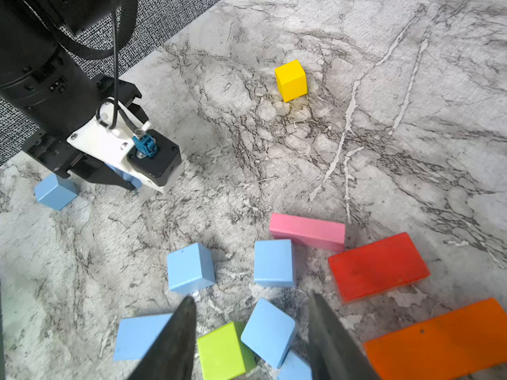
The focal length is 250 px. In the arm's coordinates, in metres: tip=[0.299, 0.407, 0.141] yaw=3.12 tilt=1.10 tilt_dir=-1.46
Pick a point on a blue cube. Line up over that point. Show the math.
Blue cube: pixel (270, 330)
Where the gripper would land: (290, 333)
Gap right in the picture ≈ -0.014 m
Gap up in the picture ≈ 0.002 m
Picture right, in the arm's axes = (cos(yaw), sin(yaw)) = (cos(3.12), sin(3.12)) = (-1.000, 0.022)
Picture up, in the arm's axes = (-sin(yaw), cos(yaw)) = (-0.022, -1.000)
Move = gap right × picture right + gap up × picture up = -0.014 × (-1.000, 0.022) + 0.002 × (-0.022, -1.000) = (0.014, -0.002) m
New position = tip + move = (0.299, 0.407) + (0.014, -0.002) = (0.313, 0.405) m
Length of the move = √(0.014² + (-0.002)²) = 0.014 m
Lined up before the move (within 0.02 m)? 0.014 < 0.02, so yes
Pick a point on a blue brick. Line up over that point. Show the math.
Blue brick: pixel (274, 273)
Where the gripper would land: (290, 333)
Gap right in the picture ≈ -0.009 m
Gap up in the picture ≈ 0.037 m
Picture right, in the arm's axes = (cos(yaw), sin(yaw)) = (cos(3.12), sin(3.12)) = (-1.000, 0.022)
Picture up, in the arm's axes = (-sin(yaw), cos(yaw)) = (-0.022, -1.000)
Move = gap right × picture right + gap up × picture up = -0.009 × (-1.000, 0.022) + 0.037 × (-0.022, -1.000) = (0.008, -0.037) m
New position = tip + move = (0.299, 0.407) + (0.008, -0.037) = (0.307, 0.370) m
Length of the move = √(0.008² + (-0.037)²) = 0.038 m
Lined up before the move (within 0.02 m)? 0.038 ≥ 0.02, so no
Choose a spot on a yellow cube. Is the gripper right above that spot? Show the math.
Yellow cube: pixel (289, 73)
Where the gripper would land: (290, 333)
Gap right in the picture ≈ 0.022 m
Gap up in the picture ≈ 0.253 m
Picture right, in the arm's axes = (cos(yaw), sin(yaw)) = (cos(3.12), sin(3.12)) = (-1.000, 0.022)
Picture up, in the arm's axes = (-sin(yaw), cos(yaw)) = (-0.022, -1.000)
Move = gap right × picture right + gap up × picture up = 0.022 × (-1.000, 0.022) + 0.253 × (-0.022, -1.000) = (-0.028, -0.253) m
New position = tip + move = (0.299, 0.407) + (-0.028, -0.253) = (0.271, 0.154) m
Length of the move = √((-0.028)² + (-0.253)²) = 0.255 m
Lined up (within 0.02 m)? 0.255 ≥ 0.02, so no
